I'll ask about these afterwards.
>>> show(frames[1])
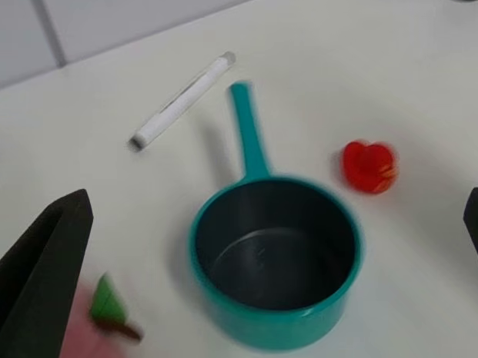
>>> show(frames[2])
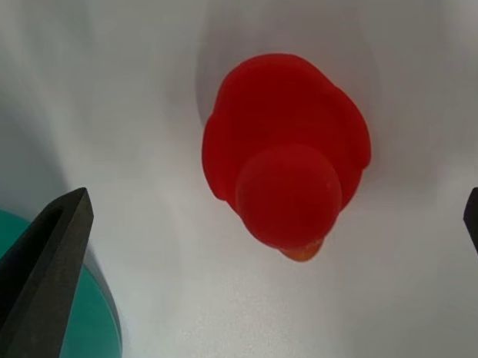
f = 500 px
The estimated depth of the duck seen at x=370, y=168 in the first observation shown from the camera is three hundred ninety-six millimetres.
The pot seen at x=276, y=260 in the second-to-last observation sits three hundred seventy-six millimetres from the camera.
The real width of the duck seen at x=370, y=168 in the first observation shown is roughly forty-seven millimetres.
